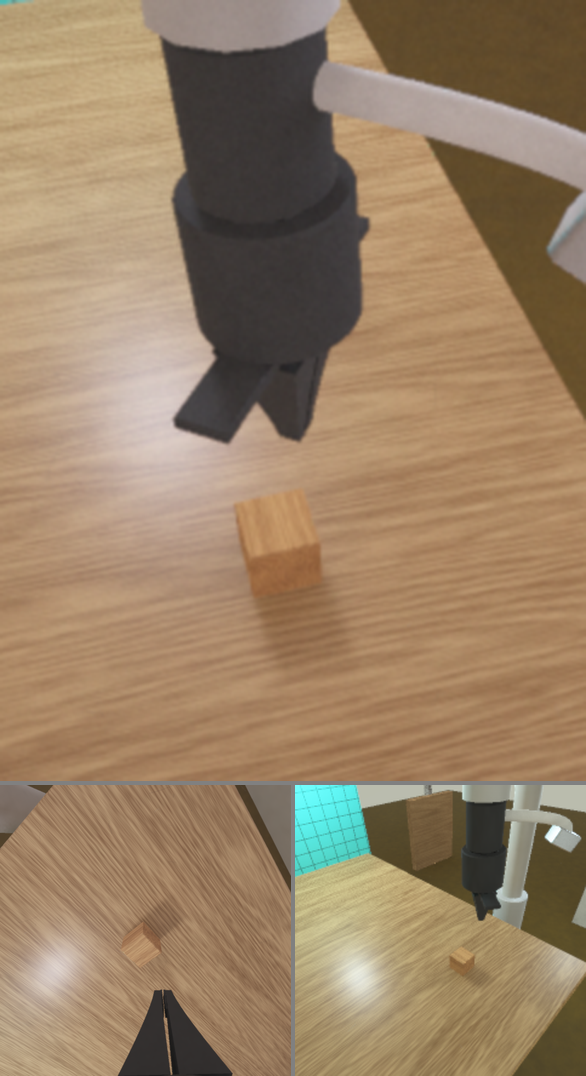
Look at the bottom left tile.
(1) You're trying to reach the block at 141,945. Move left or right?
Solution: left
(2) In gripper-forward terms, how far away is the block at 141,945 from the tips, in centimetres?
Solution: about 10.1 cm
